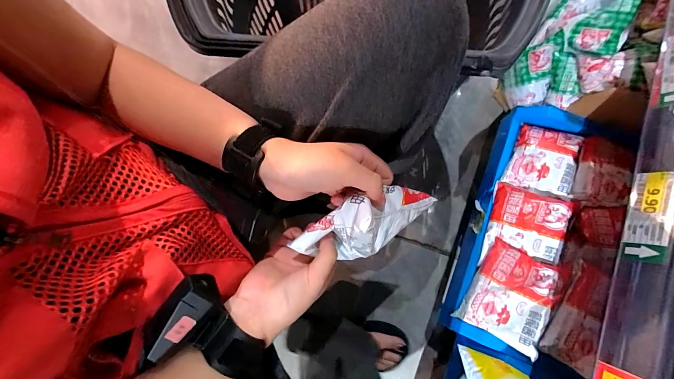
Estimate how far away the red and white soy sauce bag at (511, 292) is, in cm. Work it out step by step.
Edges: (570, 266), (521, 352)
Physical span ≈ 14.7 cm
Span in the image = sqrt((570 - 521)^2 + (352 - 266)^2) = 99 px
Focal length ≈ 310 px
Distance from the camera = focal length * physical span / span in the image = 310 * 14.7 / 99 = 46.0 cm
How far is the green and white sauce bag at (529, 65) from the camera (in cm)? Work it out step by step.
Edges: (559, 30), (532, 105)
Physical span ≈ 13.8 cm
Span in the image = sqrt((559 - 532)^2 + (105 - 30)^2) = 80 px
Distance from the camera = focal length * physical span / span in the image = 310 * 13.8 / 80 = 53.5 cm
